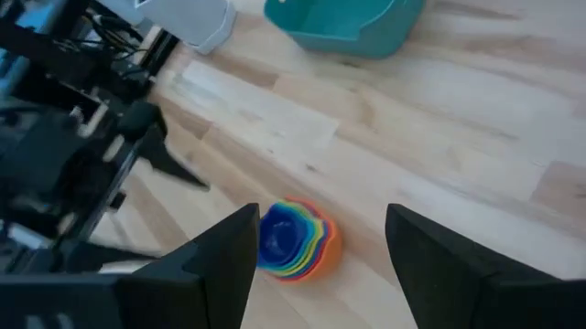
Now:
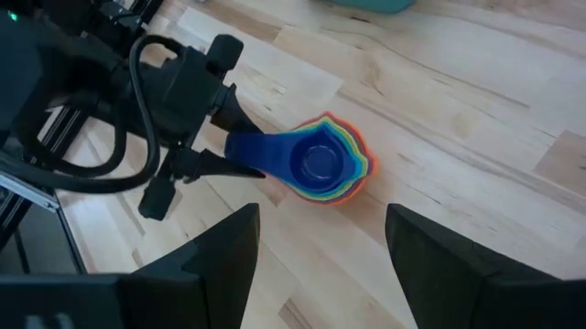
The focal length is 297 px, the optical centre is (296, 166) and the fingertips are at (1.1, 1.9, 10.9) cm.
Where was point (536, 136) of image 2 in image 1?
[526, 167]
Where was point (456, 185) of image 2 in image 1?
[454, 218]
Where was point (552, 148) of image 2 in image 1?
[544, 178]
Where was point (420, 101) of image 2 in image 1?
[413, 138]
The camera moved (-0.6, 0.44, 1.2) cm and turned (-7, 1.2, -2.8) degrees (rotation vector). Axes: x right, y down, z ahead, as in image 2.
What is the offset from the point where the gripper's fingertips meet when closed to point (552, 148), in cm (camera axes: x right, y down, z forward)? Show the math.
Same point in image 1: (544, 178)
Lens distortion: small
With the camera's turn undone = (544, 178) rotated by (7, -1.2, 2.8) degrees = (534, 154)
Shift in x = 534 - 552 = -18 px
Pixels from centre = 534 - 296 = 238 px
Depth = (focal length · move right - pixels from centre · move ahead) / shift = (297 · (-0.6) - 238 · 1.2) / (-18) = (-178.2 - 285.6) / (-18) = -463.8 / (-18) = 25.8 cm
Right of the camera ≈ 22.6 cm
Down from the camera ≈ -1.6 cm
Offset = (right, down, depth) - fingertips = (22.6, -1.6, 25.8) - (1.1, 1.9, 10.9) = (21.5, -3.5, 14.9) cm
Between the fingers? no
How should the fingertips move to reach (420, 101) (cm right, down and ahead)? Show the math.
Same point in image 1: (413, 138)
Lens distortion: small
With the camera's turn undone = (413, 138) rotated by (7, -1.2, 2.8) degrees = (410, 107)
Shift in x = 410 - 420 = -10 px
Pixels from centre = 410 - 296 = 114 px
Depth = (focal length · move right - pixels from centre · move ahead) / shift = (297 · (-0.6) - 114 · 1.2) / (-10) = (-178.2 - 136.8) / (-10) = -315 / (-10) = 31.5 cm
Right of the camera = (x - centre x) · depth / focal length = (420 - 296) · 31.5 / 297 = 13.2 cm
Down from the camera = (y - centre y) · depth / focal length = (101 - 166) · 31.5 / 297 = -6.9 cm
Offset = (right, down, depth) - fingertips = (13.2, -6.9, 31.5) - (1.1, 1.9, 10.9) = (12.1, -8.8, 20.6) cm
Between the fingers? no
